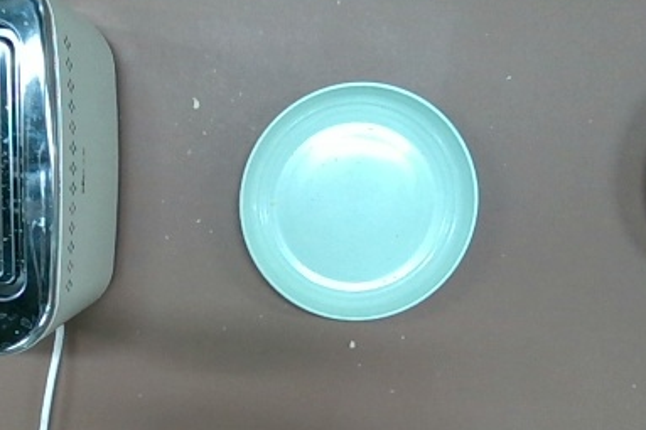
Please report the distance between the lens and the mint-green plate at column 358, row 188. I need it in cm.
Approx. 56.2 centimetres.

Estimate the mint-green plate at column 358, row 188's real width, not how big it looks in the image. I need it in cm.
Approx. 19.8 centimetres.

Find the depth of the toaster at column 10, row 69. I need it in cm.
Approx. 38.8 centimetres.

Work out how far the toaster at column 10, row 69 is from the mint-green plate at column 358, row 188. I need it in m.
Approx. 0.299 metres.

